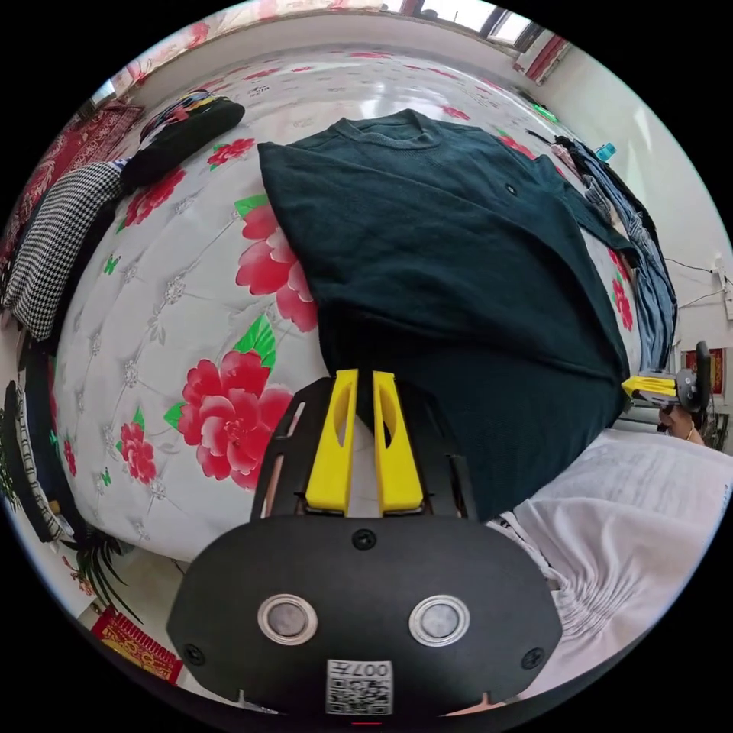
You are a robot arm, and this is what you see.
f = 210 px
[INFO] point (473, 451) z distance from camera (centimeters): 17.6
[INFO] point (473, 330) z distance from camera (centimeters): 16.8
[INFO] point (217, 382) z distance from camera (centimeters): 16.2
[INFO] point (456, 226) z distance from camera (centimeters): 17.8
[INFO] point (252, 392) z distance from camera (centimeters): 16.5
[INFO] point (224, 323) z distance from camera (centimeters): 16.4
